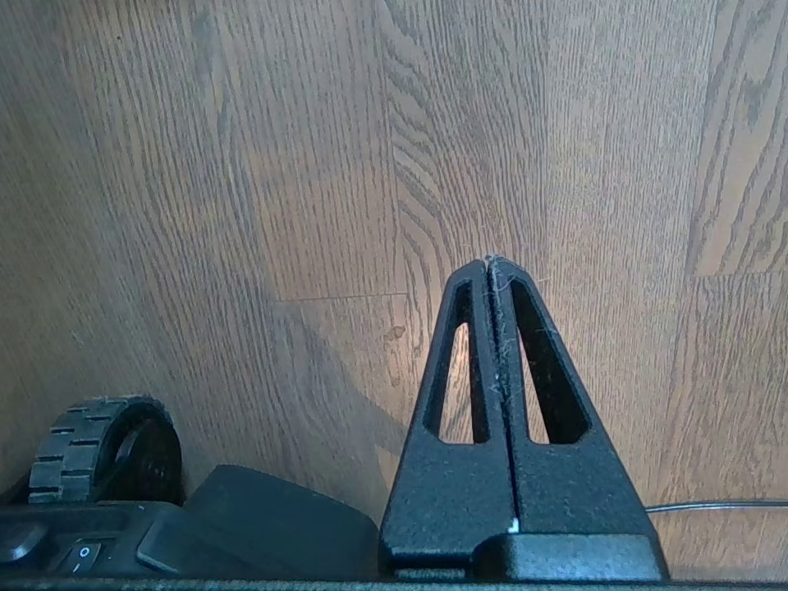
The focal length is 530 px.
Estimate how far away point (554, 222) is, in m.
0.448
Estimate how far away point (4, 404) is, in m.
0.539
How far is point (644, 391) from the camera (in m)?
0.511
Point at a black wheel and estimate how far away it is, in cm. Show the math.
Position in the image: (109, 450)
Edges: (39, 449), (180, 450)
Size in pixels = √((180 − 39)² + (450 − 449)²) = 141 px
Real size ≈ 12.0 cm
Depth = focal length × real size ÷ size in pixels = 530 × 12.0 ÷ 141 = 45.1 cm
